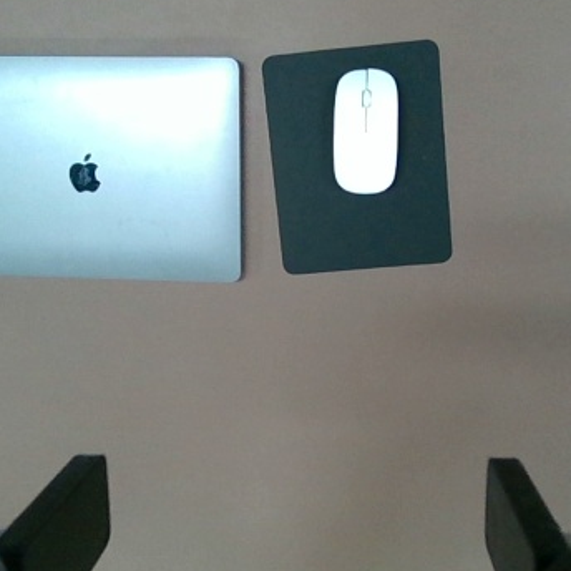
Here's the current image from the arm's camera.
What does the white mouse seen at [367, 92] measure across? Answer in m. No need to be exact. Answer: 0.06 meters or so.
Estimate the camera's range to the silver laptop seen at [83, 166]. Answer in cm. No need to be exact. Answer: Somewhere near 62 centimeters.
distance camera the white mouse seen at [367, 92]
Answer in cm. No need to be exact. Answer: Roughly 58 centimeters from the viewpoint.
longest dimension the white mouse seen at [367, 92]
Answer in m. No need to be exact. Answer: I'd say 0.11 meters.
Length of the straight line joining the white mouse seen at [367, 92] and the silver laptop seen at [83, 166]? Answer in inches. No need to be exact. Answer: I get 11 inches.
